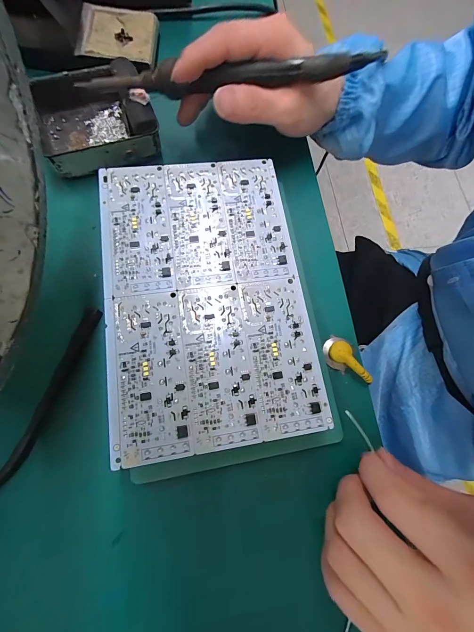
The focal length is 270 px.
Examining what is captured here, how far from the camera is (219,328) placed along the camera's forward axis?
0.185m

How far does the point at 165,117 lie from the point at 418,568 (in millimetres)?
333

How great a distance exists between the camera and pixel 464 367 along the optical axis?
0.950 feet

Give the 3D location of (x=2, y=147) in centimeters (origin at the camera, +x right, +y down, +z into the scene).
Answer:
(-12.5, -9.0, 14.6)

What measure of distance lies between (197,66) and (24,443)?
0.269 meters

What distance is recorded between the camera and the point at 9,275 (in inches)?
6.35

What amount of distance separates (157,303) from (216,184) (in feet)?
0.347

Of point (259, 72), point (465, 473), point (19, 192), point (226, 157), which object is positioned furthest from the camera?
point (465, 473)

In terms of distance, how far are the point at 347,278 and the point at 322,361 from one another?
0.853 feet

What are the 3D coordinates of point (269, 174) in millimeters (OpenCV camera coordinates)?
(27, -115, 221)

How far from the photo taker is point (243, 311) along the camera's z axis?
19.0 cm

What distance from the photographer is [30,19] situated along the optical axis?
0.271 meters

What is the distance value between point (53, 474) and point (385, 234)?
1.262 metres

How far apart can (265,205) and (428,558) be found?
22.5 cm

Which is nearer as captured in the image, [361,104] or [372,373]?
[361,104]

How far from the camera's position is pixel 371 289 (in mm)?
403

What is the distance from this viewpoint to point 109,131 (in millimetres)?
239

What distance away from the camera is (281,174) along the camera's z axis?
25.6cm

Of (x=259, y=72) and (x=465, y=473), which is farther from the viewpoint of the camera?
(x=465, y=473)

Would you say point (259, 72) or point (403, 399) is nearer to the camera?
point (259, 72)

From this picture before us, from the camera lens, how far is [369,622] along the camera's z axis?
13.1 cm

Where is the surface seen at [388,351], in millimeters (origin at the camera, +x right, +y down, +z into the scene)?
(194, 45, 348)

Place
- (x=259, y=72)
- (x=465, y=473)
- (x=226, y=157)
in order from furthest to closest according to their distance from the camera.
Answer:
(x=465, y=473) > (x=226, y=157) > (x=259, y=72)
